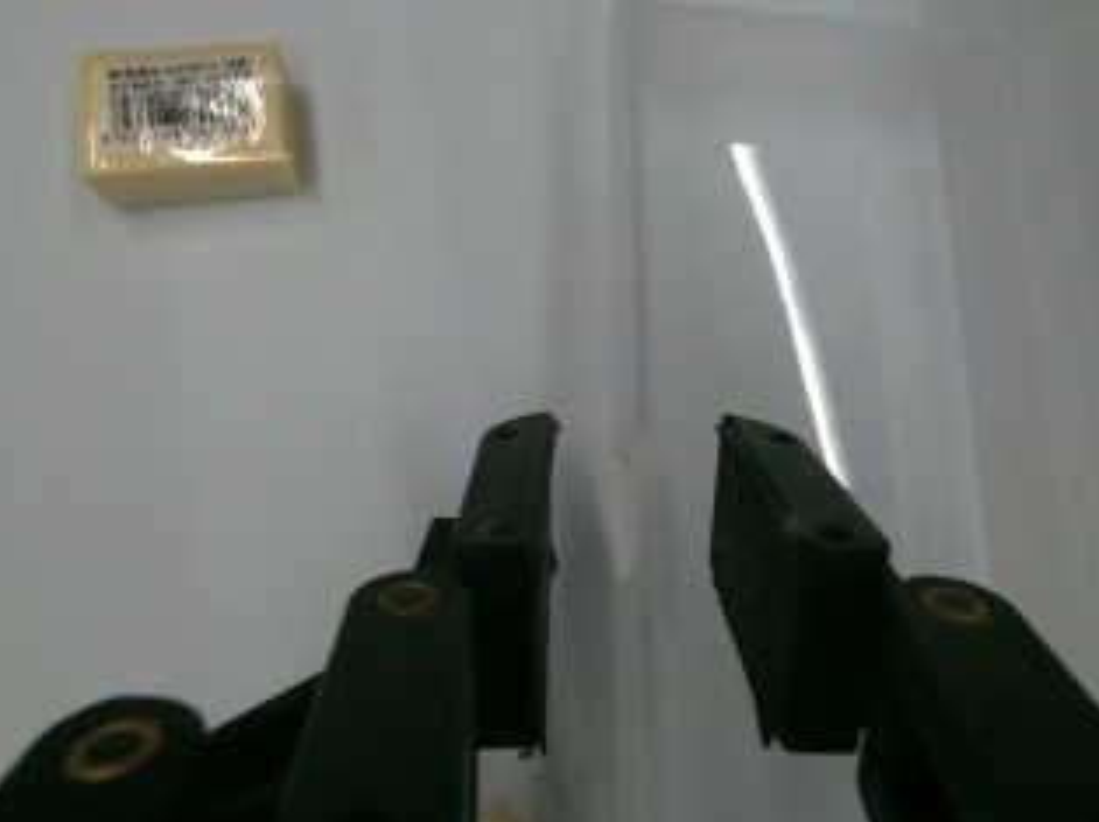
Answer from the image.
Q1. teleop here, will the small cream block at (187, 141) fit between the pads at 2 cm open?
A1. No

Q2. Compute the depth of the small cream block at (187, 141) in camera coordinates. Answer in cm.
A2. 12.3 cm

